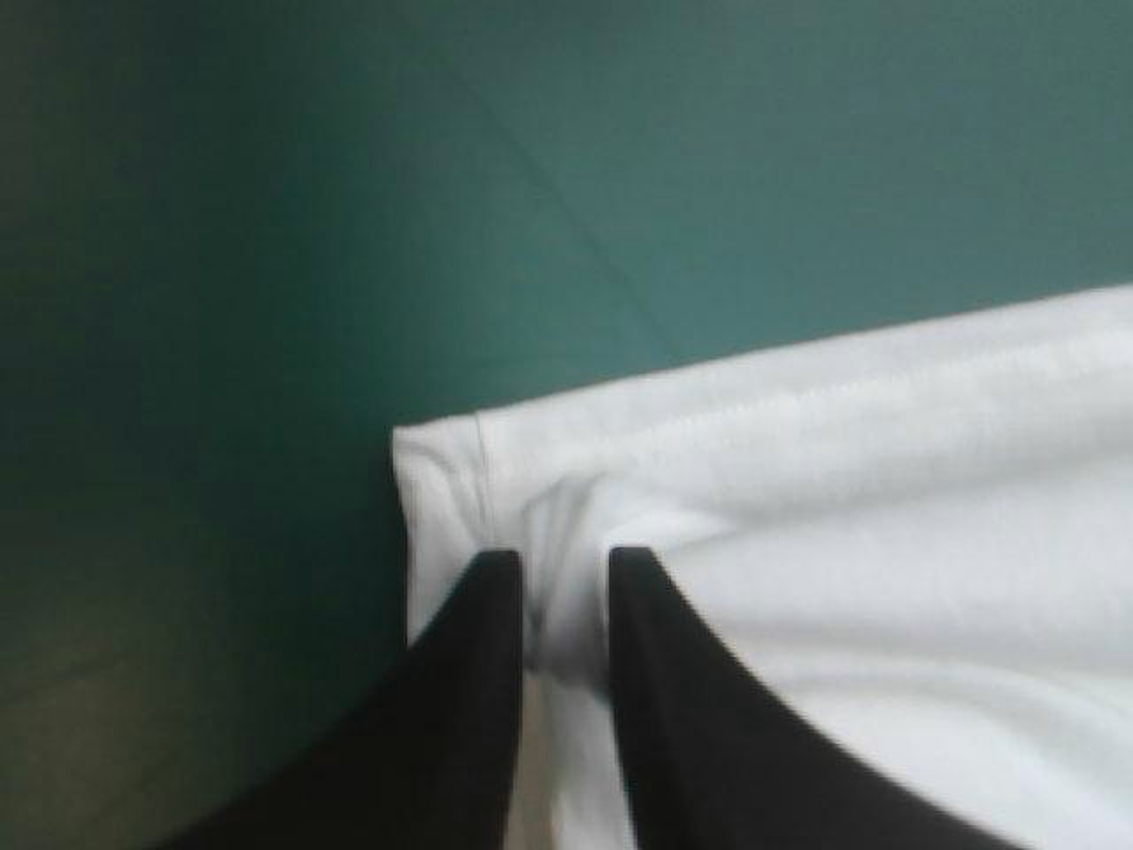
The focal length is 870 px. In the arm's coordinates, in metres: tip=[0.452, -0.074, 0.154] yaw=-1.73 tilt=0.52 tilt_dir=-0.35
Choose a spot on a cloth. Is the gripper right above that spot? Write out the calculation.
Cloth: pixel (891, 512)
Where the gripper would land: (529, 570)
Offset right in the picture ~ 0.069 m
Offset up in the picture ~ 0.012 m
Picture right, in the arm's axes = (cos(yaw), sin(yaw)) = (cos(-1.73), sin(-1.73)) = (-0.159, -0.987)
Picture up, in the arm's axes = (-sin(yaw), cos(yaw)) = (0.987, -0.159)
Move = offset right * picture right + offset up * picture up = 0.069 * (-0.159, -0.987) + 0.012 * (0.987, -0.159) = (0.001, -0.070) m
Target = tip + move = (0.452, -0.074) + (0.001, -0.070) = (0.453, -0.144) m
Distance to move = sqrt(0.001**2 + (-0.070)**2) = 0.070 m
Lined up (within 0.02 m)? 0.070 >= 0.02, so no
